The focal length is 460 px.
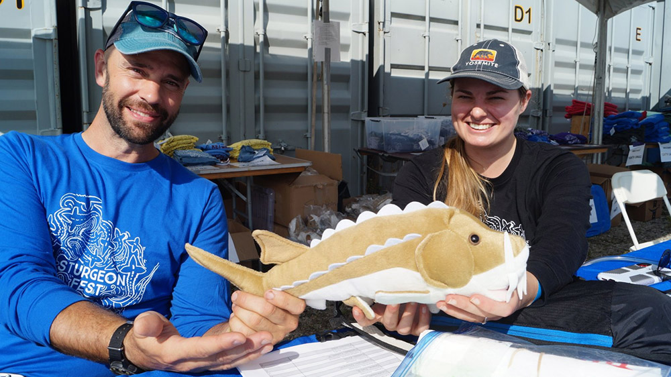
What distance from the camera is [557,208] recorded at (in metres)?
1.36

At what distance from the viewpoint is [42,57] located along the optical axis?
11.7 ft

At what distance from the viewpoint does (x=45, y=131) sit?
364cm

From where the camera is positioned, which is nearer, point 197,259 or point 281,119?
point 197,259

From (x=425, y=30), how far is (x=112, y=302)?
5012 mm

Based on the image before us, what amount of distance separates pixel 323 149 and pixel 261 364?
3.67 m

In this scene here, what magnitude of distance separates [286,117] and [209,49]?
0.99 m

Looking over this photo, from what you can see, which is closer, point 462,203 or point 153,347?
point 153,347

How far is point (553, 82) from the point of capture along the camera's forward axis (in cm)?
677

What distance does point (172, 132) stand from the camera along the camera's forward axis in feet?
13.6

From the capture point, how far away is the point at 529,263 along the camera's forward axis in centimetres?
117

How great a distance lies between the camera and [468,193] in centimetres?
155

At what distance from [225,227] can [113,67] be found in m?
0.62

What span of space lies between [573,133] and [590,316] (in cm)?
541

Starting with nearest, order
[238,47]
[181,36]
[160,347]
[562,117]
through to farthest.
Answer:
[160,347], [181,36], [238,47], [562,117]

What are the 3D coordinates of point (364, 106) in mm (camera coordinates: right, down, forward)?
(325, -938, 5234)

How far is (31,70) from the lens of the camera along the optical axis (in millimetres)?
3559

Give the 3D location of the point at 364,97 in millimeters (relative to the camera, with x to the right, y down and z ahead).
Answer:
(333, -1037, 5230)

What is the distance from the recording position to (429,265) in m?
0.88

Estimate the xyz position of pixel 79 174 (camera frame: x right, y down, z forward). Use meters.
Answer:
(-0.75, -0.04, 1.34)

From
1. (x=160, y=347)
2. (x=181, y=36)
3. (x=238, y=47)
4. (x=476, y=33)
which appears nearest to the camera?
(x=160, y=347)

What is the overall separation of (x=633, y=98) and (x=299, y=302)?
9.00m
